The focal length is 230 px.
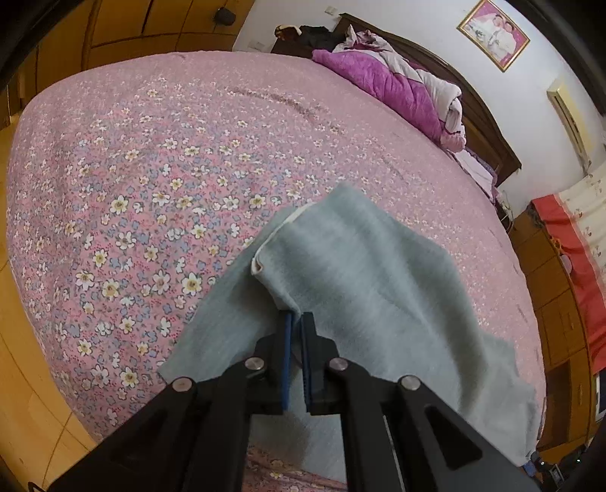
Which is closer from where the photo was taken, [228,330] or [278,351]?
[278,351]

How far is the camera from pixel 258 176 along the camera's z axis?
163 mm

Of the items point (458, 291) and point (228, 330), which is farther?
point (458, 291)

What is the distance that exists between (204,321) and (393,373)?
0.378 feet

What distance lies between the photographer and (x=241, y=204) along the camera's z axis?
146 millimetres

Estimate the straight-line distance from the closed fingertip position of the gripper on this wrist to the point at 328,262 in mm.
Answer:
39

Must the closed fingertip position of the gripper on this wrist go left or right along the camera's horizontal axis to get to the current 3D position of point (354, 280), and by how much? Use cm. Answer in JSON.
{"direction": "right", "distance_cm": 3.8}

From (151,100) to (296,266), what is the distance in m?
0.222

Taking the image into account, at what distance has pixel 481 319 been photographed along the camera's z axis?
0.721 feet

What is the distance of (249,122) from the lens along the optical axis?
0.658ft

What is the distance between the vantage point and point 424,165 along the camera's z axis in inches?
18.01

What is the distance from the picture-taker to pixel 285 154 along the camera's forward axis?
0.632ft

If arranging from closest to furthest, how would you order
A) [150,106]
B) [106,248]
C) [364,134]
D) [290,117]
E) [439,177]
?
[106,248], [150,106], [290,117], [364,134], [439,177]

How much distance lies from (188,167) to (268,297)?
0.105 meters

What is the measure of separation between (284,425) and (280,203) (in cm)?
13.8

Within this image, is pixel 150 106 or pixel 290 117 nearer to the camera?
pixel 150 106

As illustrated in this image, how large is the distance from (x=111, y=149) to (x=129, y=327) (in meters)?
0.132

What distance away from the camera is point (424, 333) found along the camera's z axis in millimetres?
147

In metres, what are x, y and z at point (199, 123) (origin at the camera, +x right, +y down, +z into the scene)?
(-0.083, -0.119, 0.168)

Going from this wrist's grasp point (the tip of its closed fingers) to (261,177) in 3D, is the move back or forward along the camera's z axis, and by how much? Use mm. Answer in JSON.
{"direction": "forward", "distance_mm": 34}

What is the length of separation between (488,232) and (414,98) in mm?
844

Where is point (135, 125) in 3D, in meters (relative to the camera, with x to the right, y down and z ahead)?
(-0.134, -0.112, 0.138)

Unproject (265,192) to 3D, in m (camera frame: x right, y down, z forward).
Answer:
(-0.020, -0.047, 0.158)

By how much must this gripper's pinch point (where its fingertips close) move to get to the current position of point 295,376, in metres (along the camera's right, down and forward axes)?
(0.001, 0.026, -0.021)

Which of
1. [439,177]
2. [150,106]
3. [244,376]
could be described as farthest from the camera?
[439,177]

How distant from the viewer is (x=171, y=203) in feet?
0.416

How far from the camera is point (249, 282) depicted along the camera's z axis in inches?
4.94
